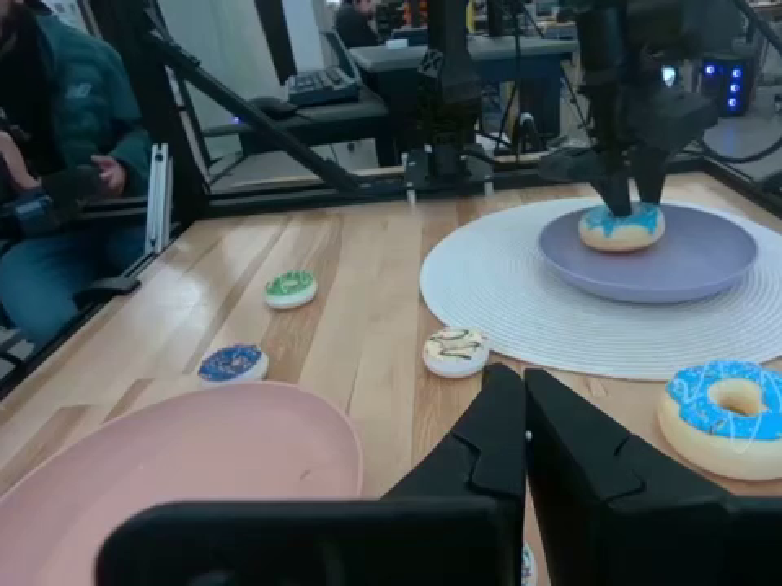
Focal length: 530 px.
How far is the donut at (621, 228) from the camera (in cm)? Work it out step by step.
Real span ≈ 8.3 cm
Edges: (579, 234), (664, 222)
Span in pixels = √((664 - 579)² + (234 - 222)²) = 86 px
Depth = focal length × real span / span in pixels = 530 × 8.3 / 86 = 51.2 cm
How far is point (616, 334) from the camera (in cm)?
41.3
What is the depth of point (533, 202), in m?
0.699
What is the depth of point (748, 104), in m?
4.152
